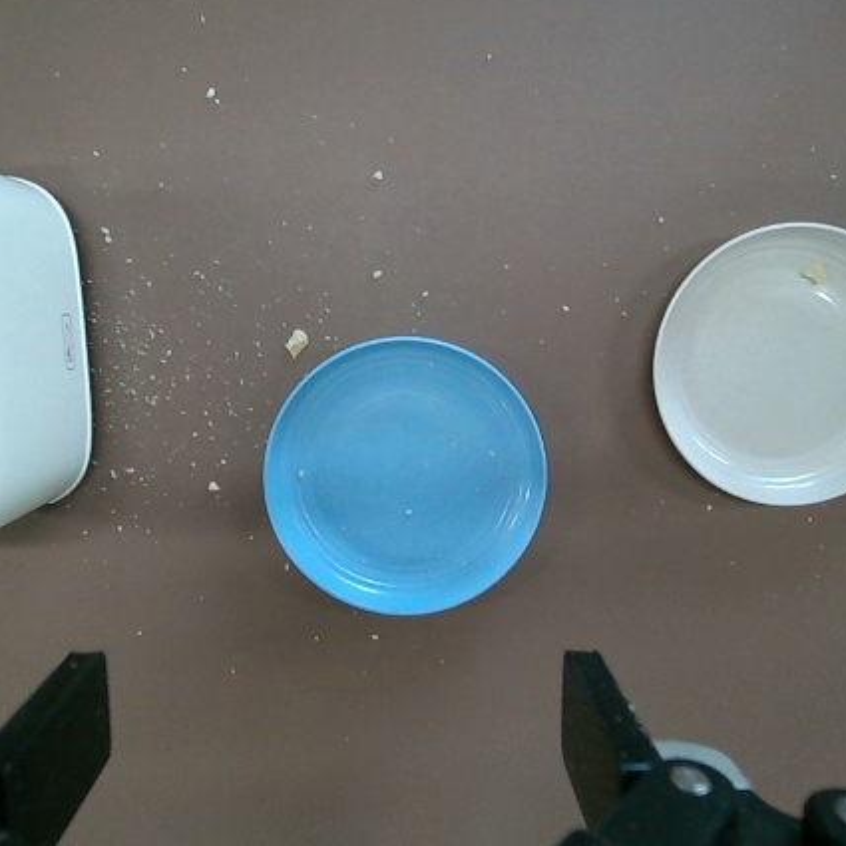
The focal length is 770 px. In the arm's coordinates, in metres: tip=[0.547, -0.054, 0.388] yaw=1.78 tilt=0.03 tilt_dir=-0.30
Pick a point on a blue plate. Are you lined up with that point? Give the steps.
Blue plate: pixel (405, 456)
Going straight down, the gripper lands at: (380, 403)
Offset right in the image ≈ 0.017 m
Offset up in the image ≈ -0.039 m
Image right, in the arm's axes = (cos(yaw), sin(yaw)) = (cos(1.78), sin(1.78)) = (-0.208, 0.978)
Image up, in the arm's axes = (-sin(yaw), cos(yaw)) = (-0.978, -0.208)
Move = offset right × image right + offset up × image up = 0.017 × (-0.208, 0.978) + (-0.039) × (-0.978, -0.208) = (0.035, 0.025) m
Target = tip + move = (0.547, -0.054) + (0.035, 0.025) = (0.582, -0.029) m
Length of the move = √(0.035² + 0.025²) = 0.043 m
Lined up (within 0.02 m)? 0.043 ≥ 0.02, so no
